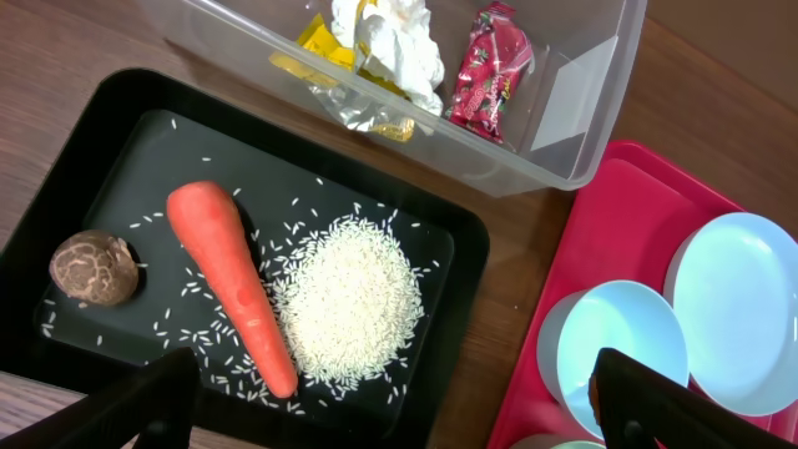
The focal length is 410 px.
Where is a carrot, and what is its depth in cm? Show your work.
Location: (201, 207)
Opposite edges: (187, 185), (292, 393)
Size in the image = sqrt((292 - 187)^2 + (393 - 185)^2) = 233 px
Actual size: about 14.8 cm
Depth = focal length * actual size / size in the image = 410 * 14.8 / 233 = 26.0 cm
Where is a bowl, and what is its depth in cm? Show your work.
Location: (616, 316)
Opposite edges: (548, 390), (672, 310)
Size in the image = sqrt((672 - 548)^2 + (390 - 310)^2) = 148 px
Actual size: about 11.8 cm
Depth = focal length * actual size / size in the image = 410 * 11.8 / 148 = 32.7 cm
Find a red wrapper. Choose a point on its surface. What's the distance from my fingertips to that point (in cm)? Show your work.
Where the fingertips would meet: pixel (395, 369), depth: about 9.5 cm
Red wrapper: pixel (496, 60), depth: about 31.9 cm
Ahead = object depth - fingertip depth = 31.9 - 9.5 = 22.4 cm
Right of the fingertips: about 7.8 cm
Down from the fingertips: about -16.5 cm
Straight-line distance = sqrt(ahead^2 + right^2 + down^2) = sqrt(22.4^2 + 7.8^2 + (-16.5)^2) = 28.9 cm
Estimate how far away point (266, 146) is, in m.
0.288
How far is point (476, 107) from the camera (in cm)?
31.4
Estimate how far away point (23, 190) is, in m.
0.255
